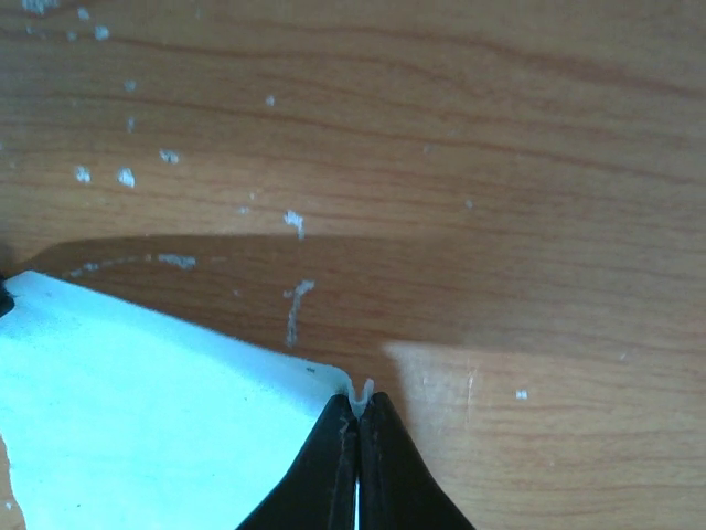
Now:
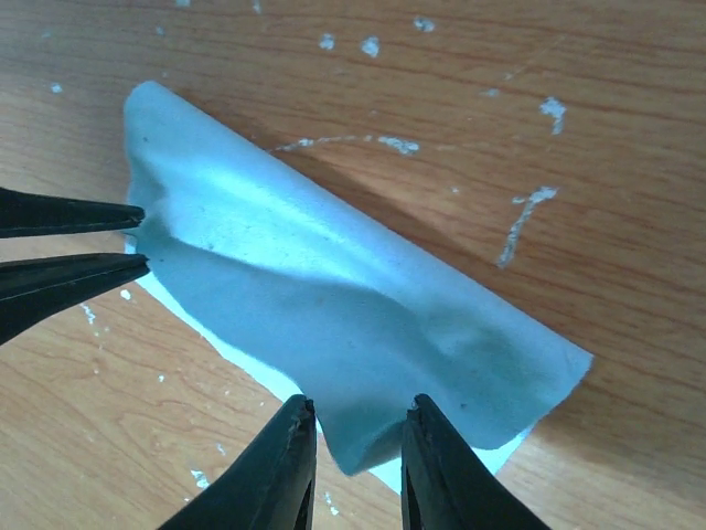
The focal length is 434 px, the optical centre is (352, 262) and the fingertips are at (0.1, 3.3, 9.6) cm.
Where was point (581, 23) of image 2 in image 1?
[296, 152]
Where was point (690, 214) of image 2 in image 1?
[409, 287]
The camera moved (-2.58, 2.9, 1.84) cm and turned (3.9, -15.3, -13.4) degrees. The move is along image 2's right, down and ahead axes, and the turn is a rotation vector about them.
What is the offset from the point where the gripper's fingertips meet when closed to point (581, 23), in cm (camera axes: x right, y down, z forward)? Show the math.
Match in image 1: (296, 152)
Lens distortion: small
Without the rotation = (296, 152) rotated by (-3.9, 15.3, 13.4) degrees = (435, 186)
Disparity in y = 186 - 23 = 163 px
Pixels from centre = 186 - 262 = -76 px
Depth = (focal length * move down - pixels from centre * move ahead) / disparity = (434 * 2.9 - (-76) * 1.84) / 163 = (1258.6 - (-139.84)) / 163 = 1398.44 / 163 = 8.6 cm
Right of the camera = (x - centre x) * depth / focal length = (581 - 352) * 8.6 / 434 = 4.5 cm
Down from the camera = (y - centre y) * depth / focal length = (23 - 262) * 8.6 / 434 = -4.7 cm
Offset = (right, down, depth) - fingertips = (4.5, -4.7, 8.6) - (0.1, 3.3, 9.6) = (4.4, -8.0, -1.0) cm
Is that point where the fingertips would close? no
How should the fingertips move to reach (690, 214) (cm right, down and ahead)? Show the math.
Match in image 1: (409, 287)
Lens distortion: small
Without the rotation = (409, 287) rotated by (-3.9, 15.3, 13.4) degrees = (522, 348)
Disparity in x = 522 - 690 = -168 px
Pixels from centre = 522 - 352 = 170 px
Depth = (focal length * move right - pixels from centre * move ahead) / disparity = (434 * (-2.58) - 170 * 1.84) / (-168) = (-1119.72 - 312.8) / (-168) = -1432.52 / (-168) = 8.5 cm
Right of the camera = (x - centre x) * depth / focal length = (690 - 352) * 8.5 / 434 = 6.6 cm
Down from the camera = (y - centre y) * depth / focal length = (214 - 262) * 8.5 / 434 = -0.9 cm
Offset = (right, down, depth) - fingertips = (6.6, -0.9, 8.5) - (0.1, 3.3, 9.6) = (6.5, -4.2, -1.1) cm
Is that point where the fingertips would close? no
